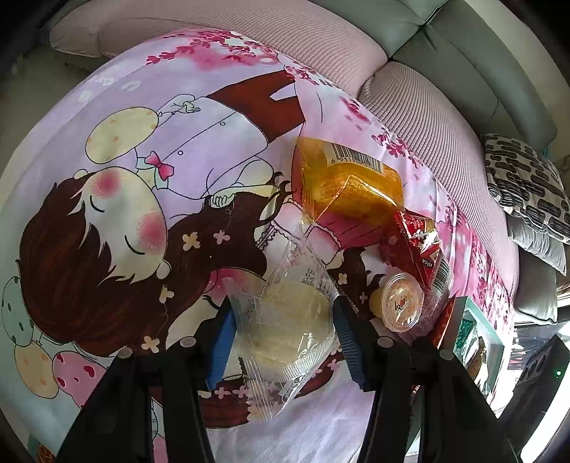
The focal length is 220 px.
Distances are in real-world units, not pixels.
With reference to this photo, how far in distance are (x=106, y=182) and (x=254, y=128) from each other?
0.126 metres

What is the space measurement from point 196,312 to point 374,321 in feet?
0.480

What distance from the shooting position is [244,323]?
10.5 cm

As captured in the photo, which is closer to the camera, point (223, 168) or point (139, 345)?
point (139, 345)

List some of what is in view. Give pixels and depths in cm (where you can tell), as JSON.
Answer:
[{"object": "orange bag", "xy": [347, 185], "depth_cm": 14.2}, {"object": "clear-wrapped pale cake", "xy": [290, 321]}, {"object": "pink cartoon-print cloth", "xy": [143, 178], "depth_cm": 12.6}]

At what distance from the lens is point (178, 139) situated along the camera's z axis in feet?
0.454

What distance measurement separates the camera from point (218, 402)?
0.119 m

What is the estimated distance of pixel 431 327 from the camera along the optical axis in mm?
158

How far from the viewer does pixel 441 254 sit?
0.175 meters

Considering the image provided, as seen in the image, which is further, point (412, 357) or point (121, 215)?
point (121, 215)

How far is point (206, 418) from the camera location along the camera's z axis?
11.2 centimetres

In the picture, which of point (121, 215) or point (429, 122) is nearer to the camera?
point (121, 215)

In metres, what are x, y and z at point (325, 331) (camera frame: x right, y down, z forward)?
(0.022, 0.046, 0.110)

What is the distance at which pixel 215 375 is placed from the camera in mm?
67

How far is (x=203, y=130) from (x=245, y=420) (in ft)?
0.736

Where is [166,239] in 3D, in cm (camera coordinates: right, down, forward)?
(-7.9, -0.4, 13.2)

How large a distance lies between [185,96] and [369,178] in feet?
0.568

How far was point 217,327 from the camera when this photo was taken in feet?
0.281
